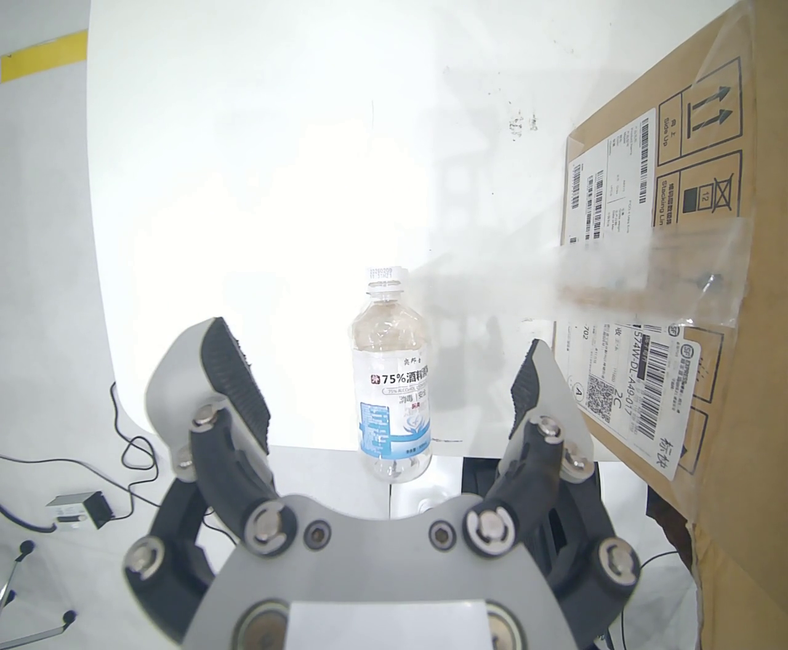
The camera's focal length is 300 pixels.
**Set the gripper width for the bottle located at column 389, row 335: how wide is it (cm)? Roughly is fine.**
6 centimeters.

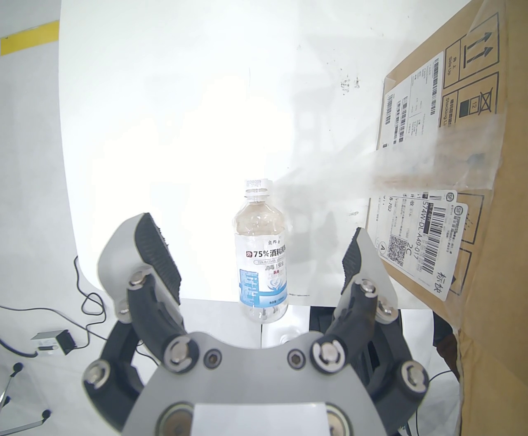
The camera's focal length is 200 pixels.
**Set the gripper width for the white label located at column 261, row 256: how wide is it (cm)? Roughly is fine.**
6 centimeters.

